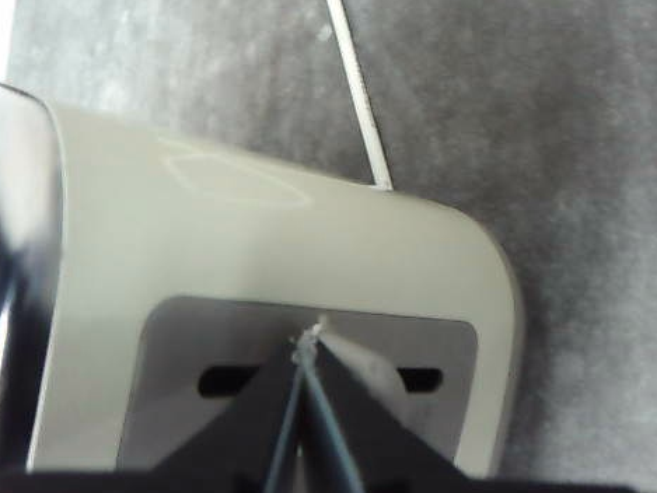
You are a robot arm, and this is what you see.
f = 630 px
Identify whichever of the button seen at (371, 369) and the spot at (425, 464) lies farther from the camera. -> button seen at (371, 369)
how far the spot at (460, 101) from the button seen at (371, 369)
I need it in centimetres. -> 14.8
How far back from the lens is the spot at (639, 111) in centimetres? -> 21.3
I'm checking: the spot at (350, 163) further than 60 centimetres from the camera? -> no
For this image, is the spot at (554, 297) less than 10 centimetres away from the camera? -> no
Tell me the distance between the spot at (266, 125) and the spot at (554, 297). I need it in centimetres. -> 20.9
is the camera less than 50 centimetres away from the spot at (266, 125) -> yes
